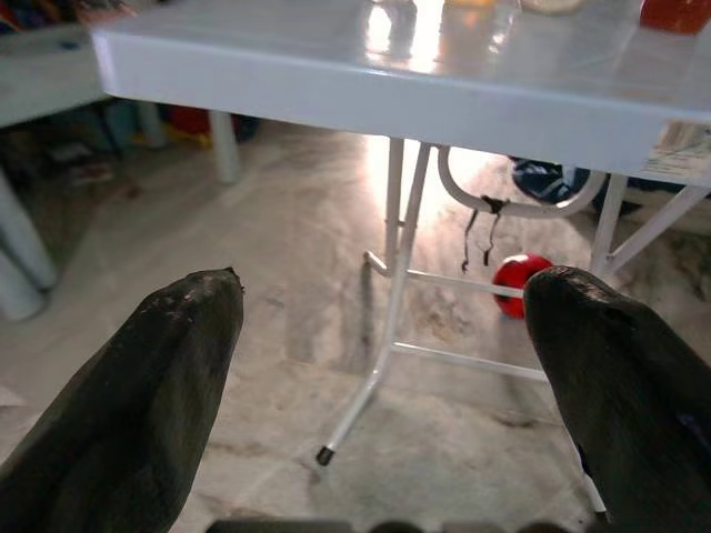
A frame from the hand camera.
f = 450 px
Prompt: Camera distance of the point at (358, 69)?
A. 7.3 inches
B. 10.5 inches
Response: B

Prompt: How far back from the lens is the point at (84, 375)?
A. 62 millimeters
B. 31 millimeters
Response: A

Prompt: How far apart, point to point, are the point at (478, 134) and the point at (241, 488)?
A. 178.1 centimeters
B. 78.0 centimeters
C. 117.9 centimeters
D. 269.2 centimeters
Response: B

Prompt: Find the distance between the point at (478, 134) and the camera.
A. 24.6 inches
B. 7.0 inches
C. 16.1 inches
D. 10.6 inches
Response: D

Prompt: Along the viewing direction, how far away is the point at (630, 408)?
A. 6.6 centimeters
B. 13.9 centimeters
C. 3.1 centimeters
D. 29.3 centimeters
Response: A

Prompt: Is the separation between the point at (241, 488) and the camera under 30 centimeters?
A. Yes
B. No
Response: B

